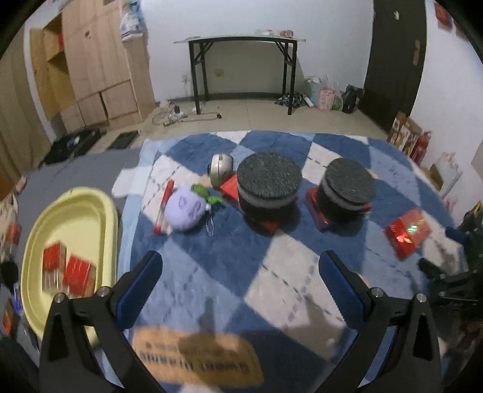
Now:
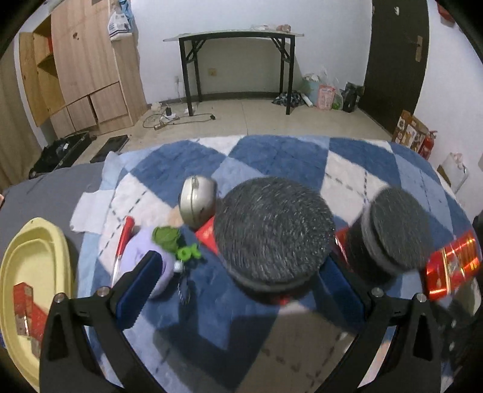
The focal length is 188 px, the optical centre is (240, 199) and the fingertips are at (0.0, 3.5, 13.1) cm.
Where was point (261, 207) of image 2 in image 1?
[263, 165]
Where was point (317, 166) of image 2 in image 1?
[302, 152]
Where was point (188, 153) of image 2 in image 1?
[209, 142]
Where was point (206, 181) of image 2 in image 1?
[227, 157]
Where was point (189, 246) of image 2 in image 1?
[215, 196]
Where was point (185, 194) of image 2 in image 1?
[214, 163]
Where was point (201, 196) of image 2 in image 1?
[224, 165]
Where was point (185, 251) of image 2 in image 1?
[212, 198]
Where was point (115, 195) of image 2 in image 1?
[153, 169]
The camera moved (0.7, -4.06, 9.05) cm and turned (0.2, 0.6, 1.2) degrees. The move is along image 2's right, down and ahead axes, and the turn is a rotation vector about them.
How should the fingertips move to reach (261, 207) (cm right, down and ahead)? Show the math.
Match in image 1: (263, 165)
Lens distortion: small
With the camera's turn undone = (263, 165) rotated by (-0.2, -0.6, -1.2) degrees = (260, 165)
Parallax in y = 165 - 207 = -42 px
Pixels from centre = 165 - 199 = -34 px
Depth = (focal length * move down - pixels from centre * move ahead) / parallax = (188 * (-4.06) - (-34) * 9.05) / (-42) = (-763.28 - (-307.7)) / (-42) = -455.58 / (-42) = 10.8 cm
Right of the camera = (x - centre x) * depth / focal length = (261 - 240) * 10.8 / 188 = 1.2 cm
Down from the camera = (y - centre y) * depth / focal length = (207 - 199) * 10.8 / 188 = 0.5 cm
From the fingertips = (right, down, depth) - fingertips = (1.2, 0.5, 10.8) - (0.0, 3.5, 13.1) = (1.2, -3.0, -2.3) cm
Between the fingers? no
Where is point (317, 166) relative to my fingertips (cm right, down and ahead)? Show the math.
Match in image 1: (302, 152)
Lens distortion: small
With the camera's turn undone = (302, 152) rotated by (-0.2, -0.6, -1.2) degrees = (299, 152)
Parallax in x = 299 - 317 = -18 px
Pixels from centre = 299 - 240 = 59 px
Depth = (focal length * move right - pixels from centre * move ahead) / parallax = (188 * 0.7 - 59 * 9.05) / (-18) = (131.6 - 533.95) / (-18) = -402.35 / (-18) = 22.4 cm
Right of the camera: about 9.8 cm
Down from the camera: about -4.2 cm
From the fingertips = (right, down, depth) - fingertips = (9.8, -4.2, 22.4) - (0.0, 3.5, 13.1) = (9.8, -7.7, 9.3) cm
Between the fingers? no
